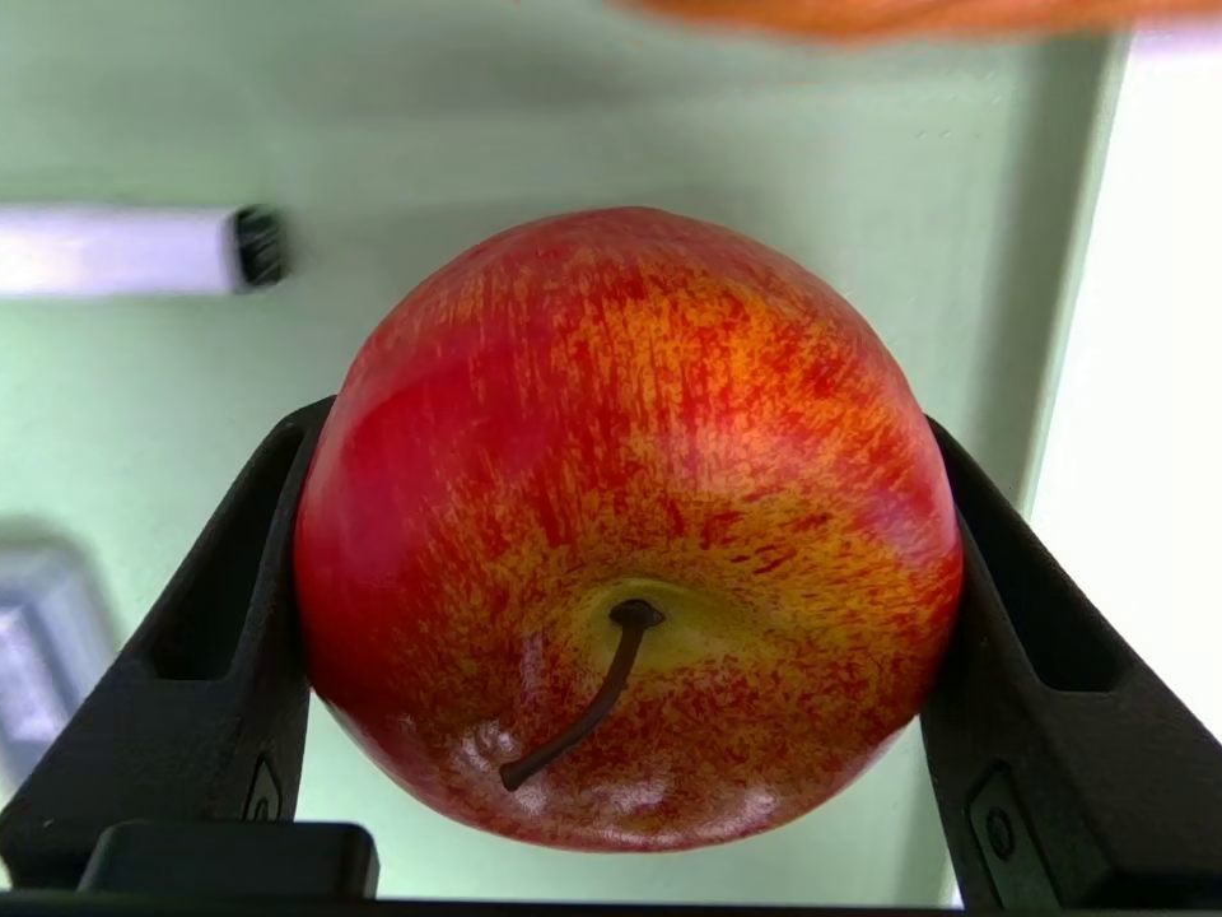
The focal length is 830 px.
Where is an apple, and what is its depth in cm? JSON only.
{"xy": [630, 545], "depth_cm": 7.4}
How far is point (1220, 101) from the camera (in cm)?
12.4
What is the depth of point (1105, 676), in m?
0.076
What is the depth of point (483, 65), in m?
0.130
